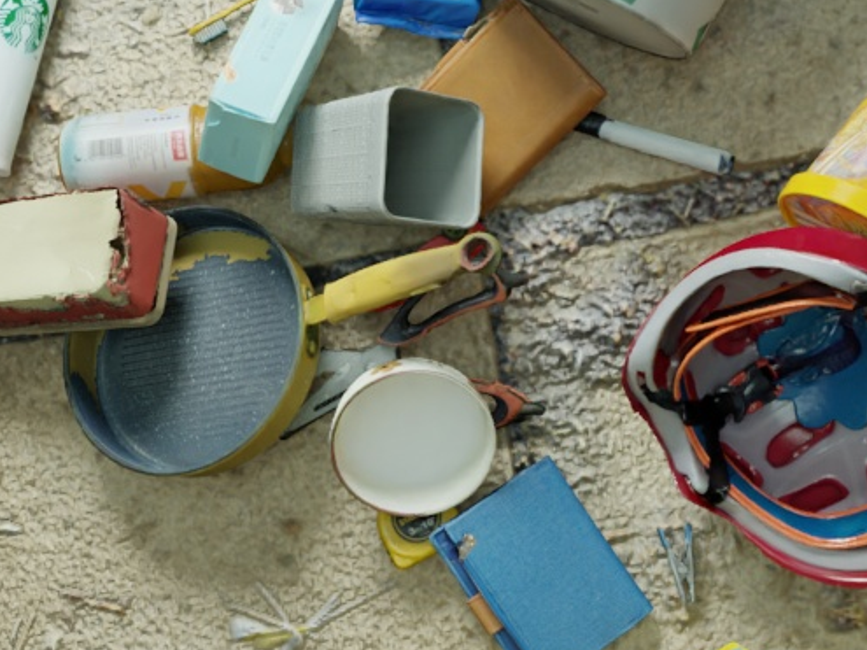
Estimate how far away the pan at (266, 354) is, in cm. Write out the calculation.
Opposite edges: (179, 474), (471, 232)
True size across the line of sight ≈ 26.2 cm
Size in pixels = √((471 − 179)² + (474 − 232)²) = 379 px
Focal length ≈ 1610 px
Depth = focal length × true size / size in pixels = 1610 × 26.2 / 379 = 111.3 cm
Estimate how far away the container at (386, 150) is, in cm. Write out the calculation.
Opposite edges: (292, 159), (482, 159)
True size across the line of sight ≈ 13.3 cm
Size in pixels = 482 − 292 = 190 px
Depth = focal length × true size / size in pixels = 1610 × 13.3 / 190 = 112.7 cm
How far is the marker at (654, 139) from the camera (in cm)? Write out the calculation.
Opposite edges: (578, 123), (733, 168)
True size across the line of sight ≈ 11.7 cm
Size in pixels = √((733 − 578)² + (168 − 123)²) = 161 px
Depth = focal length × true size / size in pixels = 1610 × 11.7 / 161 = 117.0 cm
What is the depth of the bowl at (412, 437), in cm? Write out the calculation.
Opposite edges: (331, 437), (496, 437)
True size across the line of sight ≈ 11.5 cm
Size in pixels = 496 − 331 = 165 px
Depth = focal length × true size / size in pixels = 1610 × 11.5 / 165 = 112.2 cm
